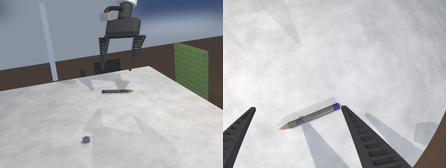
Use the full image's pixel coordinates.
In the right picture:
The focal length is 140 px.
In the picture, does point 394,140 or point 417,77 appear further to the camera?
point 417,77

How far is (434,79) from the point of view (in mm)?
285

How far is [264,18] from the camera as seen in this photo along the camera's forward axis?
23.4 centimetres

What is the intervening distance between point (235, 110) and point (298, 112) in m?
0.117

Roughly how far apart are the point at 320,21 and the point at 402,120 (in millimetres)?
248

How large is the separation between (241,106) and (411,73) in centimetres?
34.1

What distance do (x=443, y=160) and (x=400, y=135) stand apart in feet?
5.798

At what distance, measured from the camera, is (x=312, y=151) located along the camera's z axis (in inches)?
8.35

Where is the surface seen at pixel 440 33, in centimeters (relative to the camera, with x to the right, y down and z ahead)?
(32.5, -15.6, 32.2)

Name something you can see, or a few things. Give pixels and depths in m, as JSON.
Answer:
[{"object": "pen", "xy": [311, 116], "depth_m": 0.211}]

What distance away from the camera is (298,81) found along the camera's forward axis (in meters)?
0.226

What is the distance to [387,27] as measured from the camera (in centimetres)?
27.9

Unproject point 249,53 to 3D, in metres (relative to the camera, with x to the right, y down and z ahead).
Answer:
(-0.153, -0.059, 0.218)

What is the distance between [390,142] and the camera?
0.240 metres

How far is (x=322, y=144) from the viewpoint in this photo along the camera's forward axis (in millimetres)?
217

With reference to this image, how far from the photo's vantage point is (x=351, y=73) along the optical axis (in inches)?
9.64
